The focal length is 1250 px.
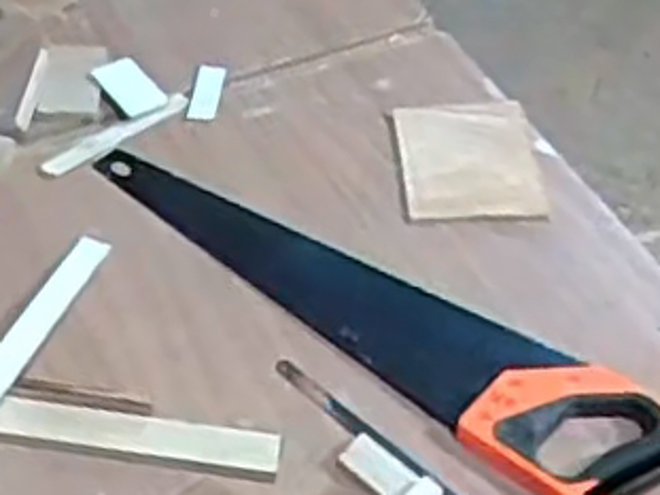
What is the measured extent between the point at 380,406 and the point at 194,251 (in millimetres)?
201

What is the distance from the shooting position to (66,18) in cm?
118.8

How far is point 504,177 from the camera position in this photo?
3.485 feet

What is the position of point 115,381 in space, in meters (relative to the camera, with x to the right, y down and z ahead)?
(-0.152, 0.095, 0.883)

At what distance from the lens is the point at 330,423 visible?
885 mm

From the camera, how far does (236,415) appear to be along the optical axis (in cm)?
87.8

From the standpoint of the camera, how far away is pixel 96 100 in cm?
109.9

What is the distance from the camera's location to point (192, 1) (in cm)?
121.5

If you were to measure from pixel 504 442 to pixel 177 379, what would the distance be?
0.234 m

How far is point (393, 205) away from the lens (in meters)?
1.043

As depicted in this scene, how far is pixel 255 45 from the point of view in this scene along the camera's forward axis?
3.831 feet

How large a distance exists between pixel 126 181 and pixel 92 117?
0.270 feet

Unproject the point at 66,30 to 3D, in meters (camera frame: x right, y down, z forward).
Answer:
(-0.250, -0.206, 1.179)

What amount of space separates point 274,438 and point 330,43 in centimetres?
45.4

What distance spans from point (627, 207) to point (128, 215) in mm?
1245

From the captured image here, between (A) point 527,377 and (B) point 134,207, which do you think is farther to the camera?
(B) point 134,207

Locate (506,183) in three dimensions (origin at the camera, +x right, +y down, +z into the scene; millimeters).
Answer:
(146, -53, 1056)

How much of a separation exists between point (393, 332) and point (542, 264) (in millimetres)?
139

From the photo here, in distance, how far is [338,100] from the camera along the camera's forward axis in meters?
1.131
